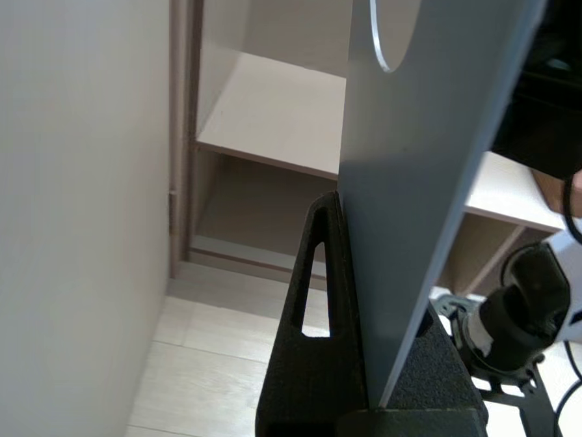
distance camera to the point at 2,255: 356 mm.
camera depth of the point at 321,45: 1177 mm.
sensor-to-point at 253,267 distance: 1137 mm.
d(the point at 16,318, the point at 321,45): 1026 mm.
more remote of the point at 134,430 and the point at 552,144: The point at 134,430.
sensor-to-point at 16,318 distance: 393 mm.
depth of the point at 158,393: 907 mm.
